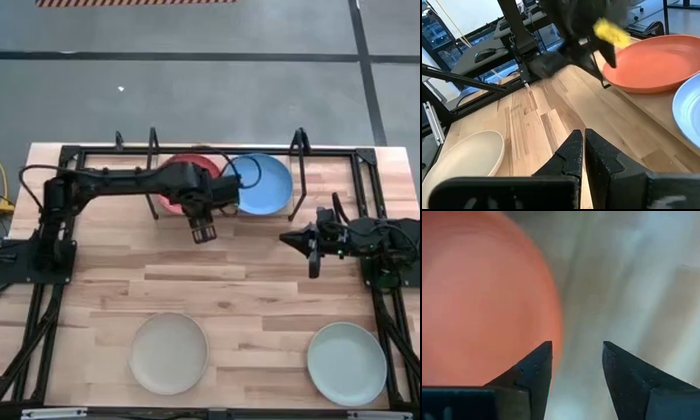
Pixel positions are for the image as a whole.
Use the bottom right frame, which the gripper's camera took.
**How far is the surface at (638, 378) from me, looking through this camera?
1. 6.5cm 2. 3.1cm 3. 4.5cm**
1

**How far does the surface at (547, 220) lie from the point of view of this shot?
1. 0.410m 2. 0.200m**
2

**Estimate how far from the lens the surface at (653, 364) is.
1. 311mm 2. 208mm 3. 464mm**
2

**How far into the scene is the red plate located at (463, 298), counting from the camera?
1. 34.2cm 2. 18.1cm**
2

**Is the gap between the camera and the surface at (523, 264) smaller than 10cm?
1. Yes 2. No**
2

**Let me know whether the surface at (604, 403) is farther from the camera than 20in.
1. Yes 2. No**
2

